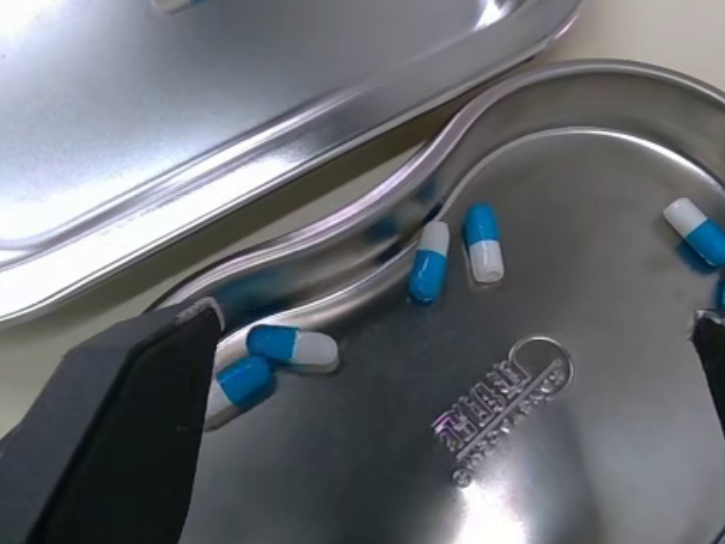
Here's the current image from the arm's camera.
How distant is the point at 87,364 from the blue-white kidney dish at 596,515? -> 11.3 cm
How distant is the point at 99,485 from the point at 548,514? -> 10.6 cm
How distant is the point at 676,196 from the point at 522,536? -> 9.4 cm
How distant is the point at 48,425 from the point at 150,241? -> 8.0 cm
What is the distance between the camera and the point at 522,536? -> 13.9 cm
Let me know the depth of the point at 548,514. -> 14.1 cm
